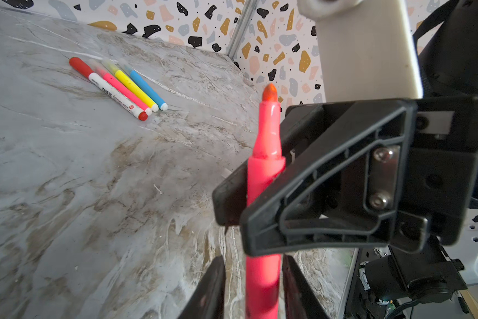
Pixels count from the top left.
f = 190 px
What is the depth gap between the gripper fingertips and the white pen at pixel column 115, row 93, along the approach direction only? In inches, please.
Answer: 10.5 in.
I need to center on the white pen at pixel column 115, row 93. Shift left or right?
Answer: Left.
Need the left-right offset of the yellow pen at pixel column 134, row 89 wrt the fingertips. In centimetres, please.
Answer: Left 21.7 cm.
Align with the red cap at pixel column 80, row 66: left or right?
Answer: Left.
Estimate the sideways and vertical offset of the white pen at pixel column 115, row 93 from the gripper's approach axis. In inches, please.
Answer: Left 9.1 in and up 1.8 in.
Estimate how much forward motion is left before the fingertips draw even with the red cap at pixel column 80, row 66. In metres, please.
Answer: 0.285 m.
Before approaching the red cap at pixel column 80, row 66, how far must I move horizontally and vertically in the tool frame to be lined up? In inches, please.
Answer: Left 11.3 in and up 3.3 in.
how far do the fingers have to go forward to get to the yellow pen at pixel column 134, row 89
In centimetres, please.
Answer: 30.3 cm.
